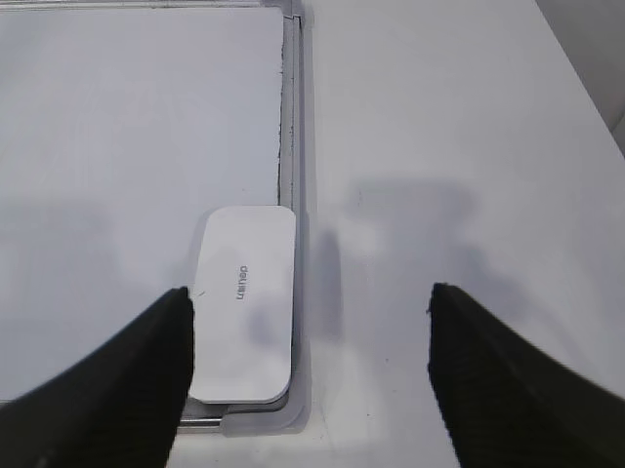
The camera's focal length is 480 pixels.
If you measured from the camera, would the eraser at (243,304) or pixel (425,187) be closer?
Answer:
The eraser at (243,304)
How far from pixel (348,363) is the eraser at (243,304)? Give it in meters.
Answer:
~0.079 m
I want the one farther from the camera, pixel (165,306) or pixel (348,363).
Answer:
Pixel (348,363)
how far behind pixel (217,299), depth-wise, is pixel (461,217)? Give it in meters.
Answer:
~0.086 m
How far does the camera sit from pixel (268,122)? Give it in meters.
Answer:
~0.424 m
How far from the camera would you say pixel (463,175) is? Give it in meters.
Answer:
~0.395 m
